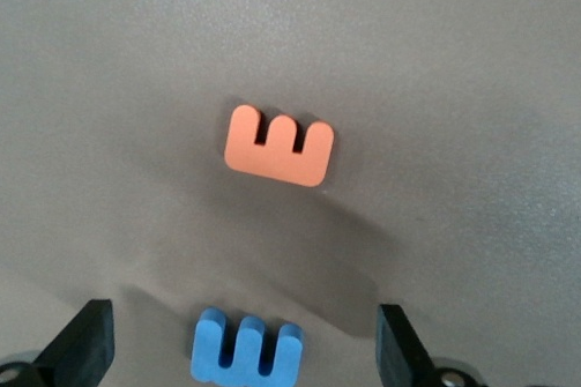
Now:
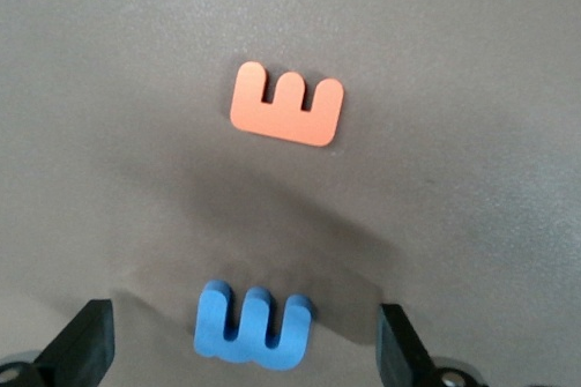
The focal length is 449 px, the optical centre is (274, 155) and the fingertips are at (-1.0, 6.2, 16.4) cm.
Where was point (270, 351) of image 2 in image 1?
[264, 379]
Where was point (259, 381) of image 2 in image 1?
out of view
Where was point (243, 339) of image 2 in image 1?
[237, 366]
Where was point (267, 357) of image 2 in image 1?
[260, 384]
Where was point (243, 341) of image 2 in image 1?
[237, 368]
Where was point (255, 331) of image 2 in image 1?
[249, 359]
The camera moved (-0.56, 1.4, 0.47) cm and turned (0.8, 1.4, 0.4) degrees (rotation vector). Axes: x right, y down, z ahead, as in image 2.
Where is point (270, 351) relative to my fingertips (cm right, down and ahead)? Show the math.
Same point in image 1: (264, 379)
Lens distortion: small
With the camera's turn undone = (264, 379) rotated by (-0.8, -1.4, -0.4) degrees = (255, 387)
Parallax in y = 387 - 351 = 36 px
Pixels from centre = 387 - 155 = 232 px
Depth = (focal length * move down - pixels from centre * move ahead) / parallax = (449 * 1.4 - 232 * 0.47) / 36 = (628.6 - 109.04) / 36 = 519.56 / 36 = 14.4 cm
Right of the camera = (x - centre x) * depth / focal length = (270 - 274) * 14.4 / 449 = -0.1 cm
Down from the camera = (y - centre y) * depth / focal length = (351 - 155) * 14.4 / 449 = 6.3 cm
From the fingertips = (right, down, depth) - fingertips = (-0.1, 6.3, 14.4) - (-1.0, 6.2, 16.4) = (0.9, 0.1, -2.0) cm
Between the fingers? yes
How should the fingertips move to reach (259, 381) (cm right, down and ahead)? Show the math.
Same point in image 1: out of view, so can't triangulate
Estimated depth ≈ 15.6 cm
Right of the camera = (x - centre x) * depth / focal length = (259 - 274) * 15.6 / 449 = -0.5 cm
Down from the camera = (y - centre y) * depth / focal length = (381 - 155) * 15.6 / 449 = 7.9 cm
From the fingertips = (right, down, depth) - fingertips = (-0.5, 7.9, 15.6) - (-1.0, 6.2, 16.4) = (0.5, 1.7, -0.8) cm
Between the fingers? maybe
